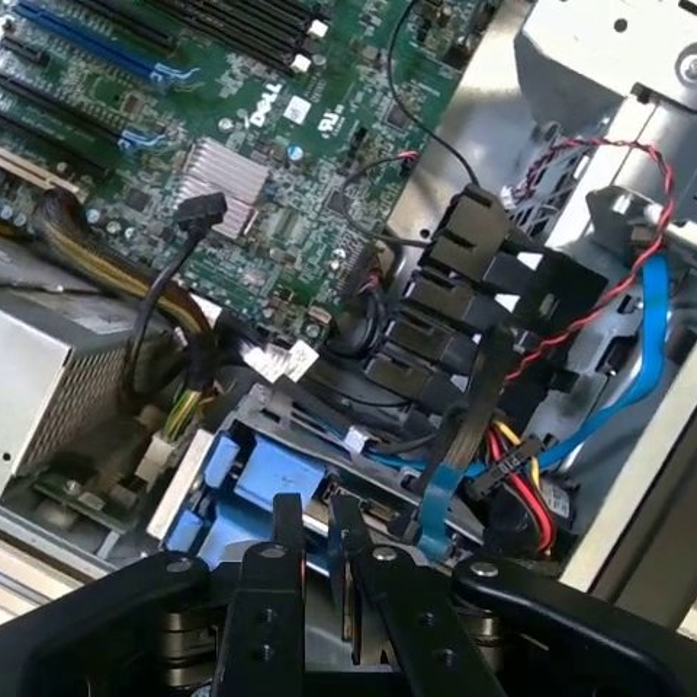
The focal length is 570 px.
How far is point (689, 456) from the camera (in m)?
0.183
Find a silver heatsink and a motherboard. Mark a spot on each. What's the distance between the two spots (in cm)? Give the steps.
Silver heatsink: at (215, 167), depth ≈ 32.3 cm
Motherboard: at (141, 108), depth ≈ 33.3 cm
Offset across the image ≈ 5.9 cm
Depth offset = 33.3 − 32.3 = 1.0 cm
Total distance = √(offset across the image² + depth offset²) = √(5.9² + 1.0²) = 6.0 cm
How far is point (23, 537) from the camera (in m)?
0.197
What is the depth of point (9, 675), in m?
0.073
